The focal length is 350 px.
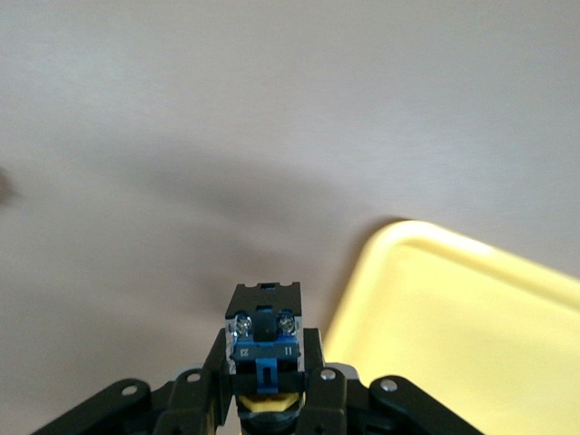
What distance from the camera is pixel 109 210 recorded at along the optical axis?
1.050ft

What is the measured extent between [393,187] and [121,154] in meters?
0.239

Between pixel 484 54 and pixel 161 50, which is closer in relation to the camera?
pixel 484 54

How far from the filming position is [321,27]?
0.928 feet

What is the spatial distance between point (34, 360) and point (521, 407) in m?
0.454

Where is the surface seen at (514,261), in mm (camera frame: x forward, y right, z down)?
(263, 170, 33)

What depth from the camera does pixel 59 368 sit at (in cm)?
34.3

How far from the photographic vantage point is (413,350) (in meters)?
0.301

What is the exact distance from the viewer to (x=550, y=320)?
0.285m

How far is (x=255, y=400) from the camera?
121 mm

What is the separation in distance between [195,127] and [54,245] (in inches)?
6.99

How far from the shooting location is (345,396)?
105 millimetres

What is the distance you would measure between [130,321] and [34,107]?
213 millimetres

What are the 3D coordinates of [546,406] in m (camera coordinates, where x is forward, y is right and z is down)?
(0.293, 0.217, 0.160)

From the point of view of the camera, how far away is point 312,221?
0.300 m

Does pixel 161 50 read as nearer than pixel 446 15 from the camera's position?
No

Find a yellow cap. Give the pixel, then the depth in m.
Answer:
(269, 403), 0.120 m

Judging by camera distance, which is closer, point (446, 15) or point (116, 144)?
point (446, 15)
